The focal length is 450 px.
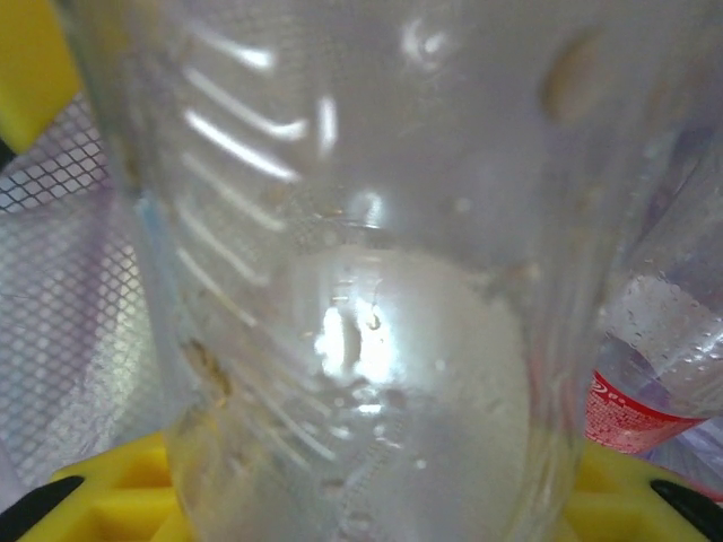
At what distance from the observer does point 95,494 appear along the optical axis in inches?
2.39

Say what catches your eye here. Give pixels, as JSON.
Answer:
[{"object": "clear bottle", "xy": [362, 283]}, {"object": "red-labelled bottle", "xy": [633, 412]}]

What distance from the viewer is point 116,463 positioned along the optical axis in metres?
0.07

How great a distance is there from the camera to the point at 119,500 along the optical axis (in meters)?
0.06

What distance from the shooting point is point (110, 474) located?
0.07m

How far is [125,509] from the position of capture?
59 millimetres

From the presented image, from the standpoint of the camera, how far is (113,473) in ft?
0.22

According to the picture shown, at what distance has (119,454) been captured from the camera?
0.07 meters
